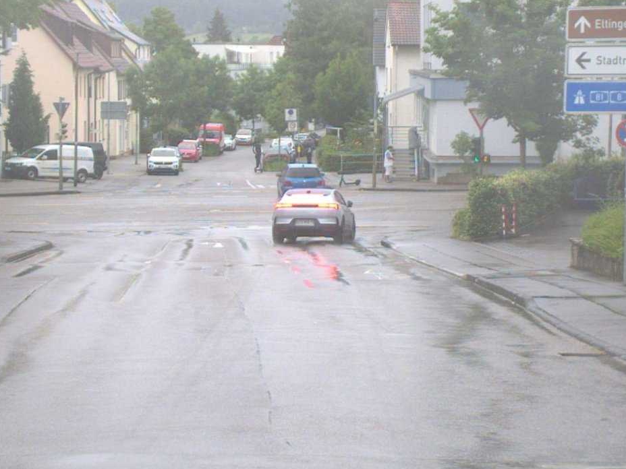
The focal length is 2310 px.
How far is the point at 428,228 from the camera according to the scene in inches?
1362

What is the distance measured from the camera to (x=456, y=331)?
113 feet

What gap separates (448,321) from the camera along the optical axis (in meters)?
34.5

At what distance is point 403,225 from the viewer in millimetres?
34585

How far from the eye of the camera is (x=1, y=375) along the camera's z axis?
66.3 feet

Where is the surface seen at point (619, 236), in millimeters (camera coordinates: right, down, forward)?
(5067, 25, 38343)

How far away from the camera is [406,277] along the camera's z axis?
34838mm

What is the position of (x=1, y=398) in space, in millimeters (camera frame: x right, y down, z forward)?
(-2436, 1274, 18038)

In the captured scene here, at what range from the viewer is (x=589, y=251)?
138 ft

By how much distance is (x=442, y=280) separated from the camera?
114ft

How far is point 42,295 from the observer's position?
113 ft

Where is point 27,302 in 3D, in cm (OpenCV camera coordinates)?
(-401, 94, 3236)
